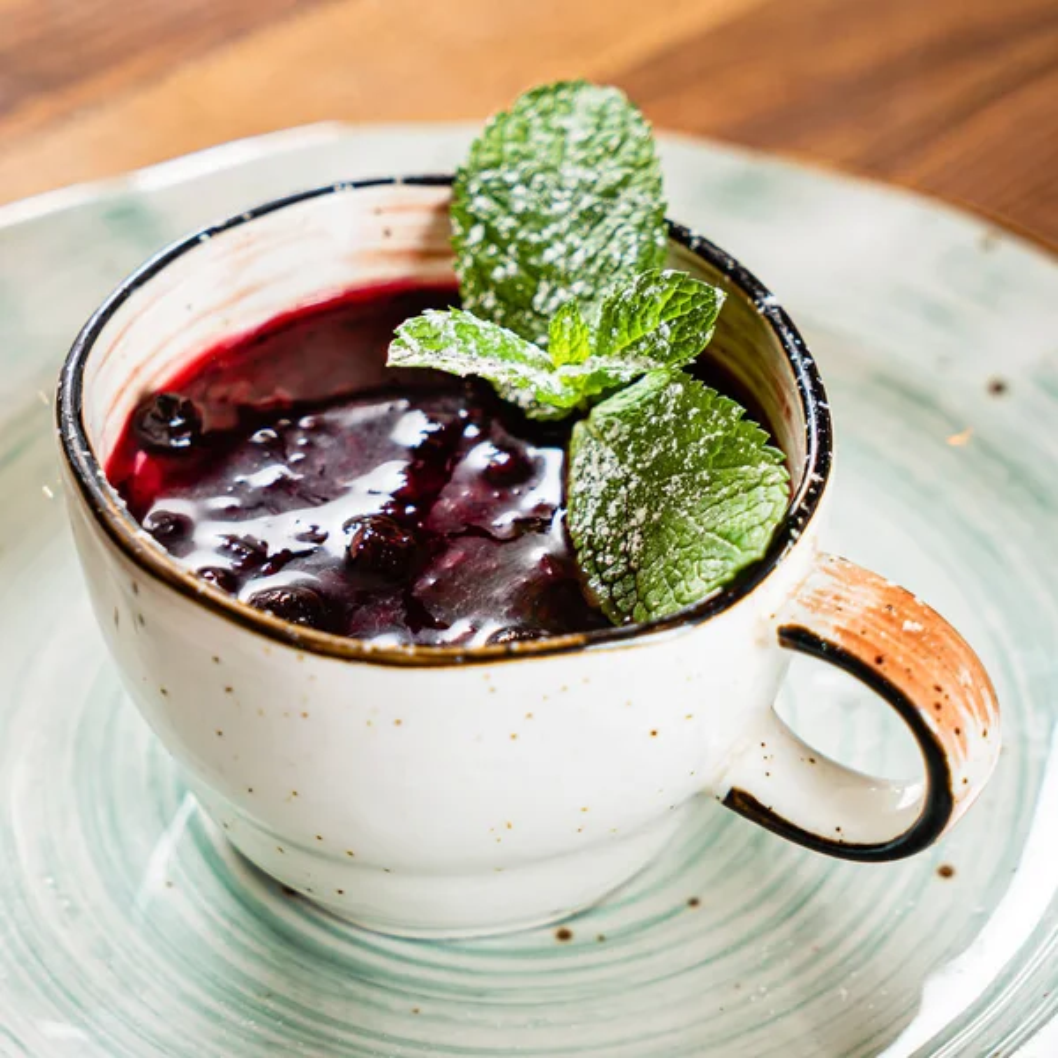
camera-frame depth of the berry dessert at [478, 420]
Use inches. about 12.1 inches
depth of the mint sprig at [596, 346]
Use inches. about 11.6 inches
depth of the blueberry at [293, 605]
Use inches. about 10.6 inches
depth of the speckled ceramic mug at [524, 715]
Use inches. about 9.7 inches
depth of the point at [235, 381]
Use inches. about 12.4 inches
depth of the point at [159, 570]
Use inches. about 9.9 inches
